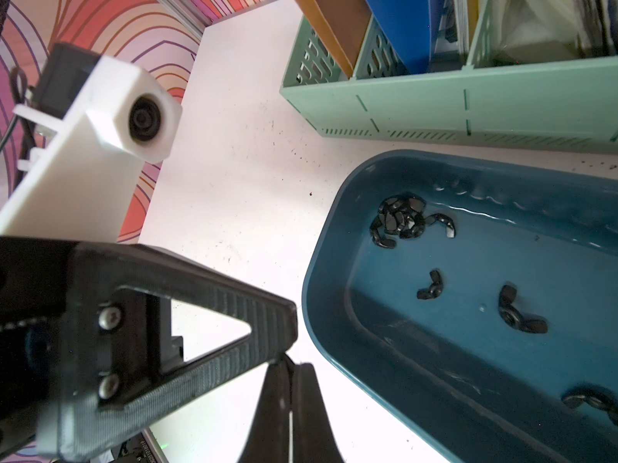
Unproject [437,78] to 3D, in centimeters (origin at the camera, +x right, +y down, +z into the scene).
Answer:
(8.6, -9.6, 18.0)

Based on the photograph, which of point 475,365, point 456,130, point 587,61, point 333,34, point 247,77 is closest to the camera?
point 587,61

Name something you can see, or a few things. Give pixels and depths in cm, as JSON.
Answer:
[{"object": "mint-green file holder", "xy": [500, 108], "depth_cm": 18.8}]

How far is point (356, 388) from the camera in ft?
0.832

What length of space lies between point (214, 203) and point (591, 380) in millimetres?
445

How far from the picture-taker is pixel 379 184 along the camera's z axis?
24.0 cm

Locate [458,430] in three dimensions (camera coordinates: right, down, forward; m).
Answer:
(0.098, 0.123, 0.177)

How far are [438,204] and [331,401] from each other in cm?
20.7

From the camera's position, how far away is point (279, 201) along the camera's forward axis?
353 mm

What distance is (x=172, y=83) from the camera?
0.561 meters

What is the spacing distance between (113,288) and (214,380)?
4.7 centimetres

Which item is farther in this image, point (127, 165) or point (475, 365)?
point (475, 365)

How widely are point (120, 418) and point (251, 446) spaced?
5.8 centimetres

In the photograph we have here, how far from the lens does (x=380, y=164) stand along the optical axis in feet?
0.714

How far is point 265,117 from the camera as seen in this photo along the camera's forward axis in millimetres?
402

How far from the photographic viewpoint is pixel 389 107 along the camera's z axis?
0.230 m

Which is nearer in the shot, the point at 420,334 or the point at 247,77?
the point at 420,334

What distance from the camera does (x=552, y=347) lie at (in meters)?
0.189
